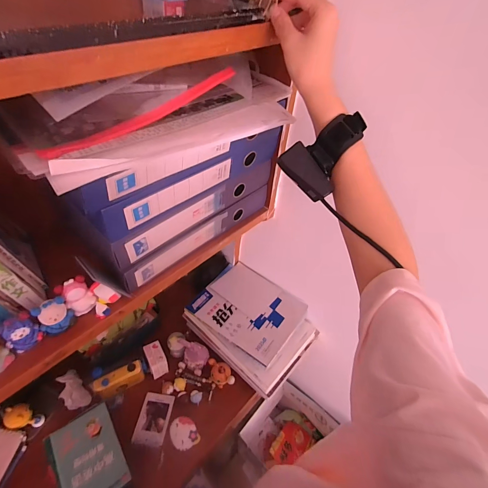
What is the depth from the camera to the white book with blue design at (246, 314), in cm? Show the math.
Edge pixels: (210, 283), (289, 338)
Physical size parallel to the image plane ≈ 24.3 cm
Size in pixels = √((289 − 210)² + (338 − 283)²) = 96 px
Focal length ≈ 290 px
Distance = focal length × physical size / size in pixels = 290 × 24.3 / 96 = 73.4 cm
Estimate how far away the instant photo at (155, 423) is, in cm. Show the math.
Edge pixels: (161, 393), (145, 446)
Physical size parallel to the image plane ≈ 11.9 cm
Size in pixels = √((161 − 145)² + (446 − 393)²) = 55 px
Distance = focal length × physical size / size in pixels = 290 × 11.9 / 55 = 62.7 cm
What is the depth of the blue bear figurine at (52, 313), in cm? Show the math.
Edge pixels: (41, 330), (71, 309)
Physical size parallel to the image plane ≈ 4.8 cm
Size in pixels = √((71 − 41)² + (330 − 309)²) = 37 px
Distance = focal length × physical size / size in pixels = 290 × 4.8 / 37 = 37.6 cm
